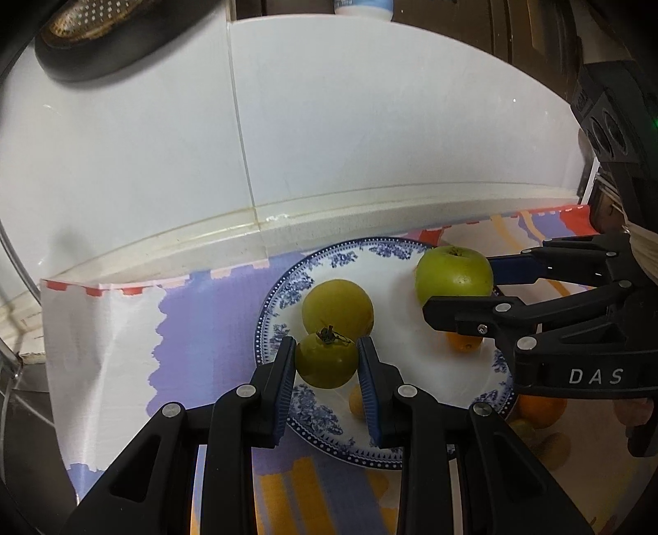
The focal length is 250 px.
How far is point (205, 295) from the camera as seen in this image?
0.735 feet

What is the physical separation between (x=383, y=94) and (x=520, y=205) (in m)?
0.30

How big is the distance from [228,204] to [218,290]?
0.272 ft

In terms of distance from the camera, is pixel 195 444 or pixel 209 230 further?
pixel 209 230

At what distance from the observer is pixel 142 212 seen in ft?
0.64

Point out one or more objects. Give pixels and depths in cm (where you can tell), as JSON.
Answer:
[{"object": "dark pan", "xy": [102, 41]}, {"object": "blue-and-white plate", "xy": [329, 264], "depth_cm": 24.3}, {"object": "dark stem", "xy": [329, 335], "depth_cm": 10.6}, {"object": "small yellow fruit", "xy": [356, 405]}]

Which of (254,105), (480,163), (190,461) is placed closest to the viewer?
(190,461)

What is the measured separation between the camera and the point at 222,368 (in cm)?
17.4

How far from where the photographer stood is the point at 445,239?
278 millimetres

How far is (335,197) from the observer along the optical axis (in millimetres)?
251

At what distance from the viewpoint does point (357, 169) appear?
9.27 inches

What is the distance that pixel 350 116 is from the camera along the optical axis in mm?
196

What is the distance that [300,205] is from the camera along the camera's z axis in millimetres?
245

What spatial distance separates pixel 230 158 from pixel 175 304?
0.488 feet

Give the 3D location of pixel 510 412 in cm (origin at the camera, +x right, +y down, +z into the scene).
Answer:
(12.3, 8.9, 11.8)

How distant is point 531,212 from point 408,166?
0.28 metres

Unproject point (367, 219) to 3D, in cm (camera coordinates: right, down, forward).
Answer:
(4.4, -6.4, 26.0)

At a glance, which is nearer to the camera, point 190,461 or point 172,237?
point 190,461
